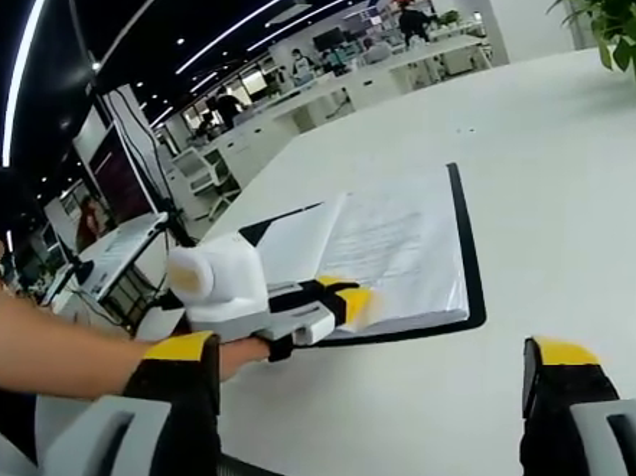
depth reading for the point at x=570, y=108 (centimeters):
40.3
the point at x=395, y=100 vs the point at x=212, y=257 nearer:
point at x=212, y=257
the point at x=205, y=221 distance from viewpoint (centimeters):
349.8
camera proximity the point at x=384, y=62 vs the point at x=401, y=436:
point at x=401, y=436
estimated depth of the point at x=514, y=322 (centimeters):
21.3
